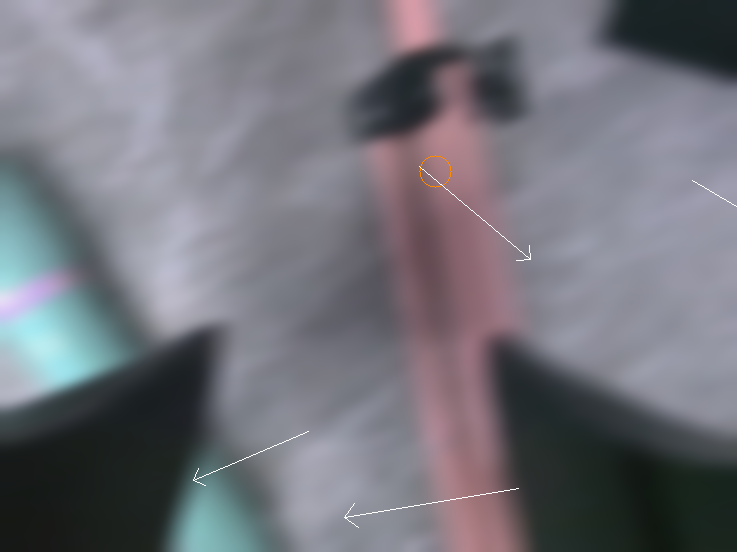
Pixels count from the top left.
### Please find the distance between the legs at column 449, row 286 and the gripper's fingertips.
Approx. 0.076m

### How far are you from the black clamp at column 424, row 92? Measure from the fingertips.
Approx. 0.104m

